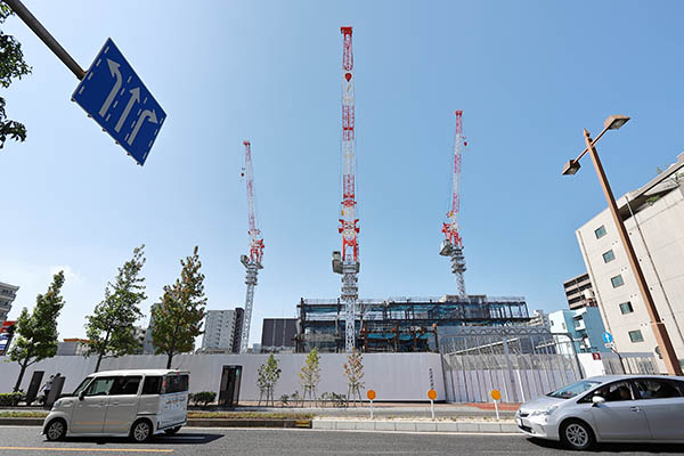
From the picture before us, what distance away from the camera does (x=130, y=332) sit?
19766 mm

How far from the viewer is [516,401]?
658 inches

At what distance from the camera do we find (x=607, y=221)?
33906 millimetres

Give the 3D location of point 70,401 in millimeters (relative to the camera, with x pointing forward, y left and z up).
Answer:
(8023, 7139, -4565)

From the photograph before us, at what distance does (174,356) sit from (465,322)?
5551 centimetres

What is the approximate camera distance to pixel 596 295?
36312 mm

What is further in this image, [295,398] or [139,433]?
[295,398]

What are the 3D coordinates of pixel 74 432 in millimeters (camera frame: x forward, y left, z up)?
(7691, 6729, -5151)

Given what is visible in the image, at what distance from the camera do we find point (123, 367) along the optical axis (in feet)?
70.1

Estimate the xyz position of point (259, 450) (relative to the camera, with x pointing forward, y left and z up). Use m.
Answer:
(6.16, 1.67, -4.49)

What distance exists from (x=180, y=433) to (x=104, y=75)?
9043mm

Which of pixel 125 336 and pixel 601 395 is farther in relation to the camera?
pixel 125 336

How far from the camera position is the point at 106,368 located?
850 inches

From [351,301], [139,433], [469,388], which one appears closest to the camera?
[139,433]

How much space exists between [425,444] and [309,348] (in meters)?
56.7

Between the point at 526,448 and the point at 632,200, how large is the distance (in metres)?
36.7

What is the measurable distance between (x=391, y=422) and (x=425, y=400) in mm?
14075

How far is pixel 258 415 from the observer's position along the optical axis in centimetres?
1147

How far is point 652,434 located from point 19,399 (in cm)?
2738

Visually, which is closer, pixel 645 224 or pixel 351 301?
pixel 645 224

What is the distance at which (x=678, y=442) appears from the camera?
550cm

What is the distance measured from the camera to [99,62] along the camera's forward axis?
348cm

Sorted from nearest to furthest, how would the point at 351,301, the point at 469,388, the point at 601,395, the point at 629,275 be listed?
1. the point at 601,395
2. the point at 469,388
3. the point at 629,275
4. the point at 351,301
